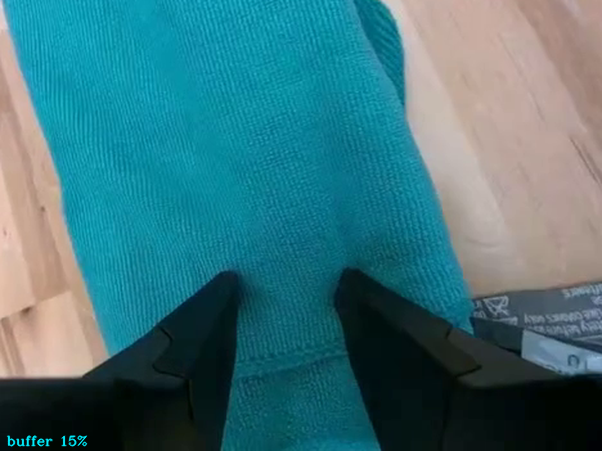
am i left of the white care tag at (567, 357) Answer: Yes.
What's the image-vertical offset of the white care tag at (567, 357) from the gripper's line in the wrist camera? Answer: 0.9 centimetres down.
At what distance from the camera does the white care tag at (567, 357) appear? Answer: 9.8 centimetres.
